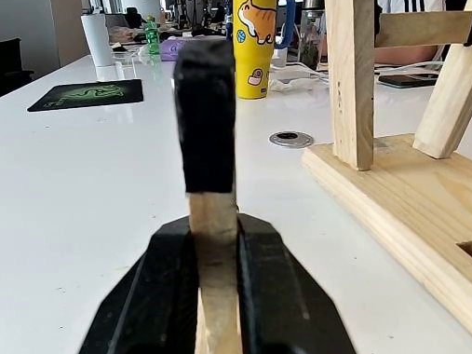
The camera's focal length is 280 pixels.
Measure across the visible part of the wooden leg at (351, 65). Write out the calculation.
True span: about 3.4 cm
Opposite edges: (330, 65), (373, 65)
Span in the image = 373 - 330 = 43 px
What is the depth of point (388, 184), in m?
0.236
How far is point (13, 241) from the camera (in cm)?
23.5
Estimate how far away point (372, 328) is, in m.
0.159
